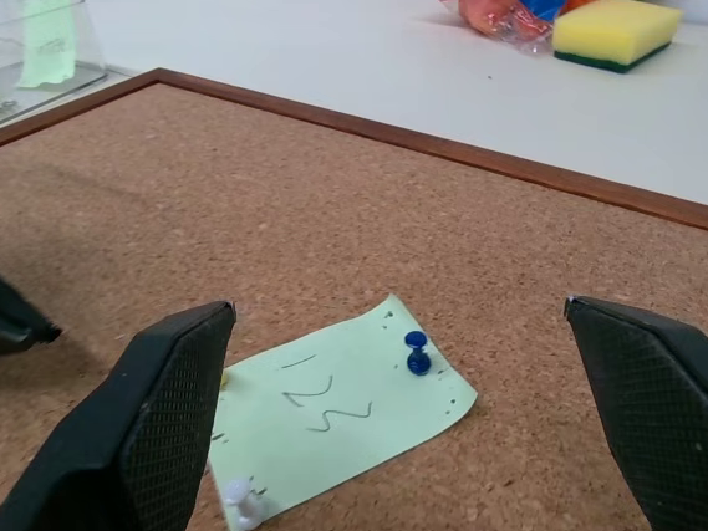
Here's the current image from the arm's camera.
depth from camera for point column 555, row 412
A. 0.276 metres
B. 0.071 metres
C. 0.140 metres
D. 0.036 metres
C
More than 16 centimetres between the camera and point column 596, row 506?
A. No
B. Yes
A
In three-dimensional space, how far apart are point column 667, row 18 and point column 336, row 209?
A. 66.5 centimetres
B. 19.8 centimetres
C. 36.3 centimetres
C
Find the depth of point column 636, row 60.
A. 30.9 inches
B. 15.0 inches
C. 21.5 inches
B
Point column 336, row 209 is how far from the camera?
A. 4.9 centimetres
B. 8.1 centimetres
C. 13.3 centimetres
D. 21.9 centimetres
D
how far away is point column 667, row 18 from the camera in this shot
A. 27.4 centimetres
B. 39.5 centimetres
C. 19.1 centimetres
B
